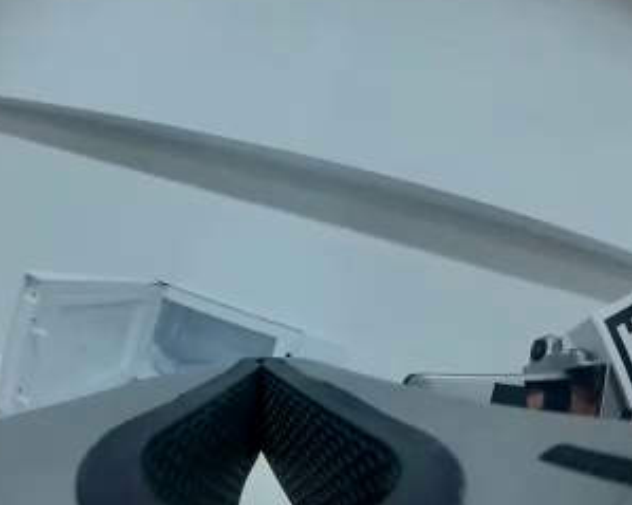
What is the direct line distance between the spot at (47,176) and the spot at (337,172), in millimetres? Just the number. 1321
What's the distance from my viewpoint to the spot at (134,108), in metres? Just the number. 0.988
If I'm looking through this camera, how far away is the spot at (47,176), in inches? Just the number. 44.8
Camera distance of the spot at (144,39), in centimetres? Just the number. 102.9
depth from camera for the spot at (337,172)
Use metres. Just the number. 1.027
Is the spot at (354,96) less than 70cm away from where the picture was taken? No.
